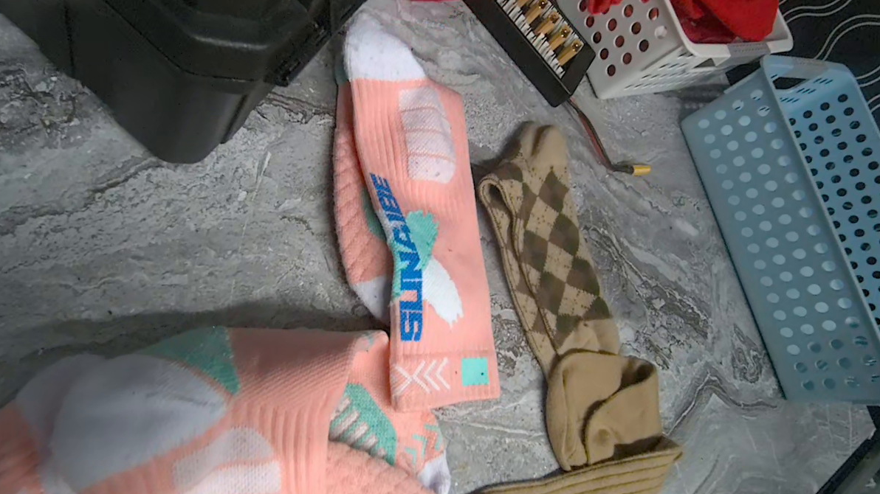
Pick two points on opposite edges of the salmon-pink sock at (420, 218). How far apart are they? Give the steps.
Actual size ~ 19.6 cm
Edges: (396, 38), (446, 404)
Apparent size = sqrt((446 - 396)**2 + (404 - 38)**2) = 369 px
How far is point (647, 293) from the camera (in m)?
0.399
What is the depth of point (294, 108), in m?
0.292
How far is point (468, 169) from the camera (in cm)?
32.2
